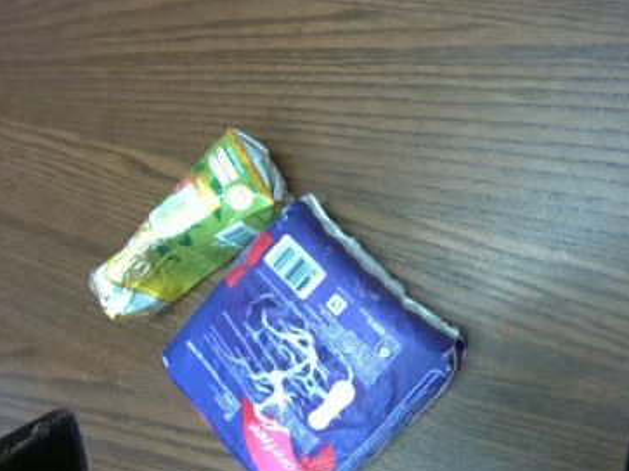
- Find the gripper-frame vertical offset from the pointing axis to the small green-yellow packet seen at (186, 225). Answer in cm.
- Down: 5.6 centimetres
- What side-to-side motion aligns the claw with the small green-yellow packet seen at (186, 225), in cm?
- Left: 9.5 centimetres
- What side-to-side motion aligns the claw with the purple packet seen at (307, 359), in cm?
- Left: 2.4 centimetres
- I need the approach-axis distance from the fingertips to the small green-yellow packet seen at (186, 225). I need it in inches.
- ~8.6 inches
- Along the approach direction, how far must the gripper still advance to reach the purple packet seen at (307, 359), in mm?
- ~163 millimetres
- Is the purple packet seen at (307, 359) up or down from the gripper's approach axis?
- Down
